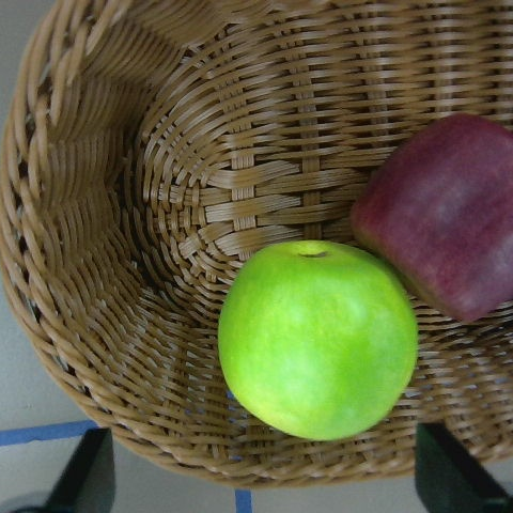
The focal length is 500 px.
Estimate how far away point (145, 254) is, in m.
0.243
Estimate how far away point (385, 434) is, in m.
0.240
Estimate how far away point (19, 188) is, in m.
0.167
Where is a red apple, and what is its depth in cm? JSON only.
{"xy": [463, 214], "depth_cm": 17.7}
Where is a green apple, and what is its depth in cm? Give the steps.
Position in the image: (320, 340)
Edges: (223, 308), (412, 371)
Apparent size = sqrt((412 - 223)^2 + (371 - 308)^2) = 199 px
Real size ≈ 7.8 cm
Depth = focal length * real size / apparent size = 500 * 7.8 / 199 = 19.6 cm
